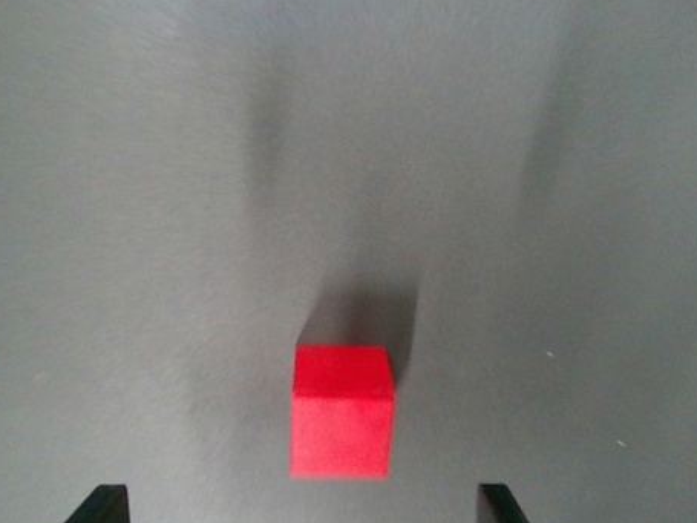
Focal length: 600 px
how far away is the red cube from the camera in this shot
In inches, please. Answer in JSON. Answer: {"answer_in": 7.8}
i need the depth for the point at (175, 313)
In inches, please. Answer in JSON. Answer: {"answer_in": 8.8}
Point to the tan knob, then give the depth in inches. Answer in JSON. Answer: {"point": null, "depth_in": null}
